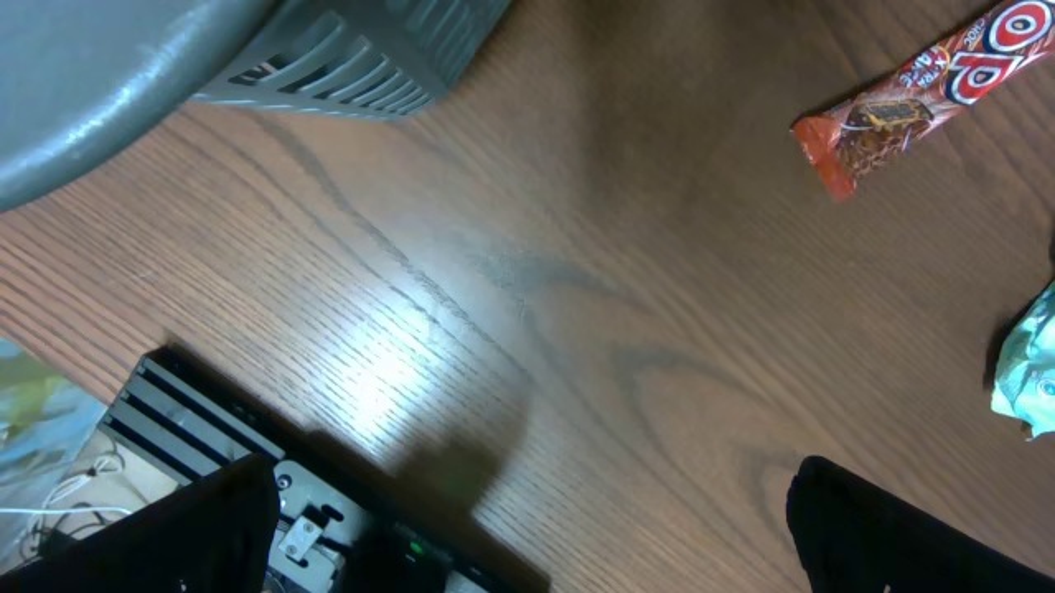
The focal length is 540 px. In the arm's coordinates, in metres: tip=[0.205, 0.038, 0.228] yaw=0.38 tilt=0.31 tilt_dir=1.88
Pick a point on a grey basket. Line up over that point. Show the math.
Grey basket: pixel (353, 58)
Going straight down, the gripper lands at: (522, 295)
Gap right in the picture ≈ -0.046 m
Gap up in the picture ≈ 0.089 m
Picture right, in the arm's axes = (cos(yaw), sin(yaw)) = (cos(0.38), sin(0.38)) = (0.929, 0.371)
Picture up, in the arm's axes = (-sin(yaw), cos(yaw)) = (-0.371, 0.929)
Move = gap right × picture right + gap up × picture up = -0.046 × (0.929, 0.371) + 0.089 × (-0.371, 0.929) = (-0.076, 0.066) m
Goal = tip + move = (0.205, 0.038) + (-0.076, 0.066) = (0.129, 0.104) m
Distance to move = √((-0.076)² + 0.066²) = 0.101 m
Lined up before moving (within 0.02 m)? 0.101 ≥ 0.02, so no
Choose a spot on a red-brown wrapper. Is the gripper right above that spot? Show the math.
Red-brown wrapper: pixel (866, 130)
Going straight down, the gripper lands at: (522, 295)
Gap right in the picture ≈ 0.196 m
Gap up in the picture ≈ 0.100 m
Picture right, in the arm's axes = (cos(yaw), sin(yaw)) = (cos(0.38), sin(0.38)) = (0.929, 0.371)
Picture up, in the arm's axes = (-sin(yaw), cos(yaw)) = (-0.371, 0.929)
Move = gap right × picture right + gap up × picture up = 0.196 × (0.929, 0.371) + 0.100 × (-0.371, 0.929) = (0.145, 0.166) m
Goal = tip + move = (0.205, 0.038) + (0.145, 0.166) = (0.350, 0.204) m
Distance to move = √(0.145² + 0.166²) = 0.220 m
Lined up (within 0.02 m)? 0.220 ≥ 0.02, so no
